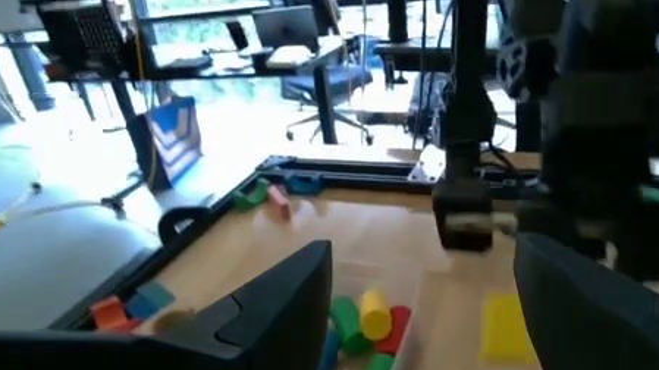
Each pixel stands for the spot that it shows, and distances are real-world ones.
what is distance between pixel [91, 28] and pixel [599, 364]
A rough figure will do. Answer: 271 centimetres
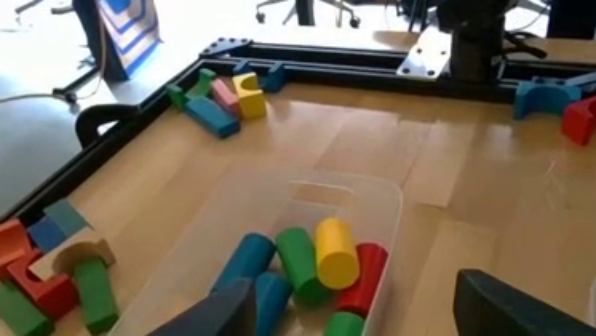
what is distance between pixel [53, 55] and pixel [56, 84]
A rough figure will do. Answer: 46 centimetres
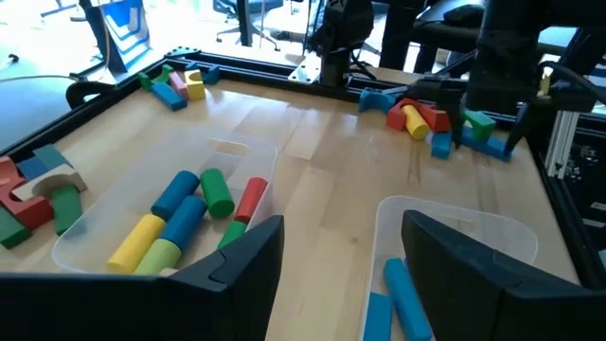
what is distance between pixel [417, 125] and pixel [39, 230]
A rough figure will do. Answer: 52 centimetres
